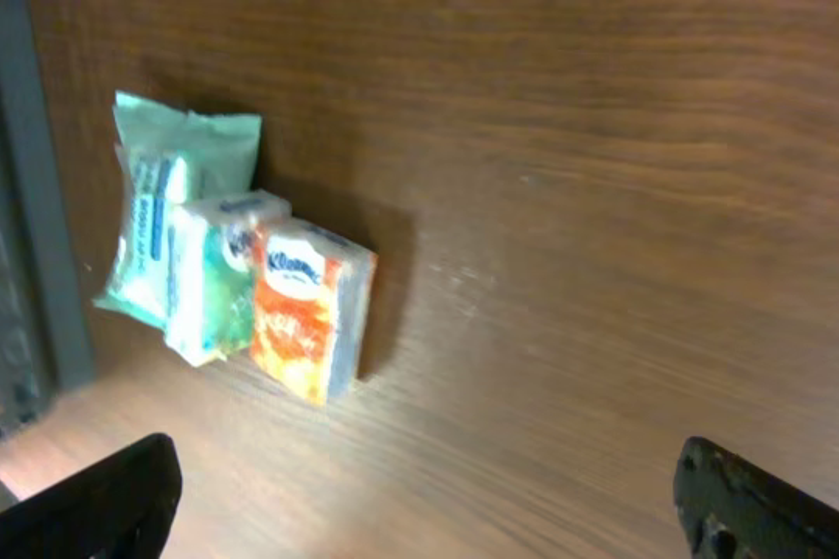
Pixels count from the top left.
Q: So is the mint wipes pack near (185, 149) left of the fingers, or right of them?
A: left
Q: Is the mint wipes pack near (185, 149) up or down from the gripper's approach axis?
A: up
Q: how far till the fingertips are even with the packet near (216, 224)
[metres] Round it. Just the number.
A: 0.13
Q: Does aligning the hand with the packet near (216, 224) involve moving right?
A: no
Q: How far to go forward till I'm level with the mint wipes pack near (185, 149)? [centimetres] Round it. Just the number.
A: 17
